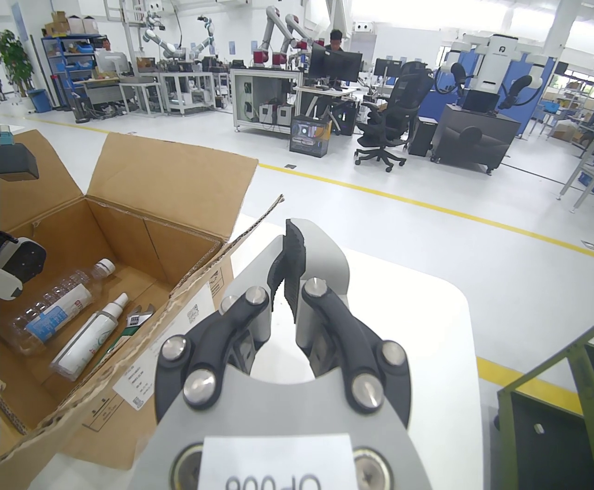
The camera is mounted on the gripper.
In terms of depth, which comes first from the camera: the spot at pixel 463,139 or the spot at pixel 267,302? the spot at pixel 267,302
In terms of depth, which comes first from the camera: the spot at pixel 245,241 or the spot at pixel 469,411? the spot at pixel 469,411
In terms of depth, which comes first from the camera: the spot at pixel 491,378 or the spot at pixel 377,325? the spot at pixel 377,325
is the spot at pixel 390,229 closer than 100 cm to the camera
Yes or no? no
